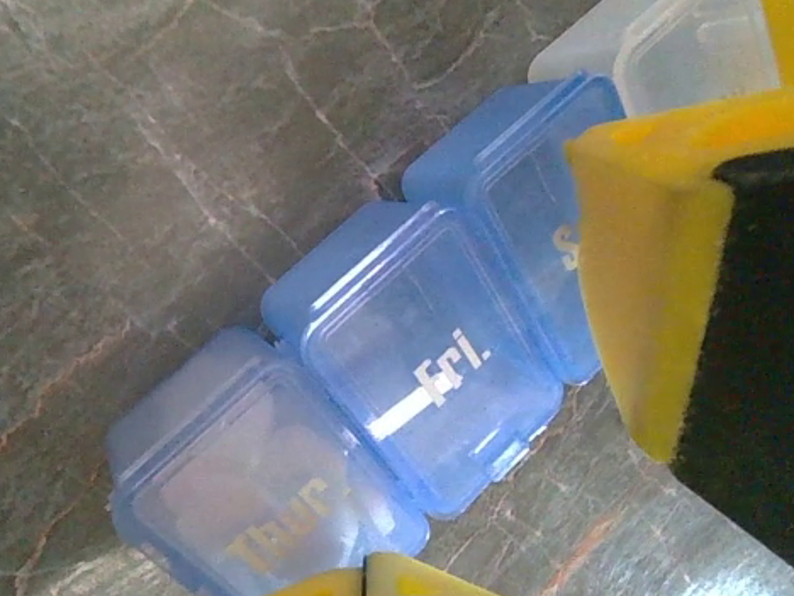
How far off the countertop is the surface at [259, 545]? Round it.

~2 centimeters

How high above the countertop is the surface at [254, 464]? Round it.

~2 centimeters

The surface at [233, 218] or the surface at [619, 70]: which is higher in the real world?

the surface at [619, 70]

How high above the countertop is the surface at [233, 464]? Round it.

~2 centimeters

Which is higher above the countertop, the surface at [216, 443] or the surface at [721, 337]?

the surface at [721, 337]

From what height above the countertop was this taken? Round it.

~9 centimeters

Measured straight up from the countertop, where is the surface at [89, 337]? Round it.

~0 centimeters

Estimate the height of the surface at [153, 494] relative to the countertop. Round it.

~2 centimeters

